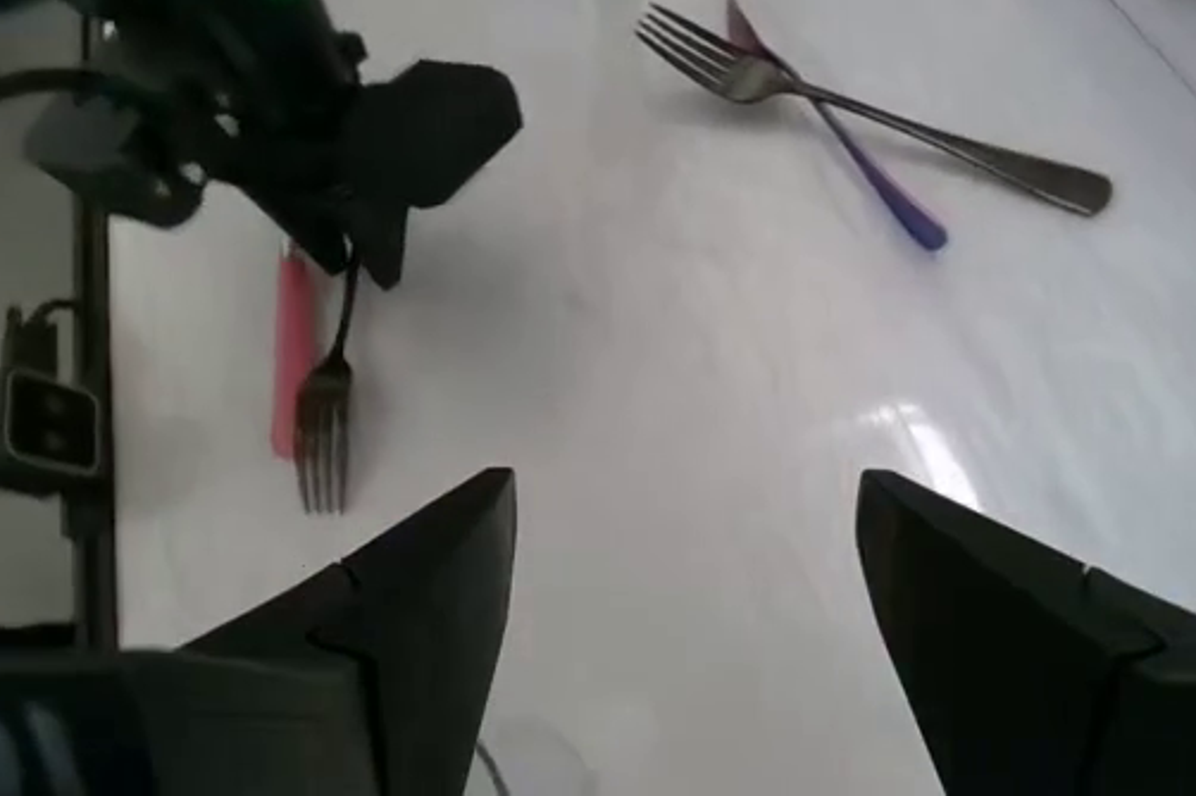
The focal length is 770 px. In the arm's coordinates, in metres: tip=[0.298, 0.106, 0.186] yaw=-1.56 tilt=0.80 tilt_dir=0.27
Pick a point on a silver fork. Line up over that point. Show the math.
Silver fork: pixel (873, 115)
Spot straight below the gripper: (784, 625)
Error right in the picture ≈ 0.056 m
Error up in the picture ≈ 0.213 m
Picture right, in the arm's axes = (cos(yaw), sin(yaw)) = (cos(-1.56), sin(-1.56)) = (0.011, -1.000)
Picture up, in the arm's axes = (-sin(yaw), cos(yaw)) = (1.000, 0.011)
Move = error right × picture right + error up × picture up = 0.056 × (0.011, -1.000) + 0.213 × (1.000, 0.011) = (0.214, -0.054) m
New position = tip + move = (0.298, 0.106) + (0.214, -0.054) = (0.512, 0.052) m
Distance to move = √(0.214² + (-0.054)²) = 0.221 m
Lined up before the move (within 0.02 m)? 0.221 ≥ 0.02, so no
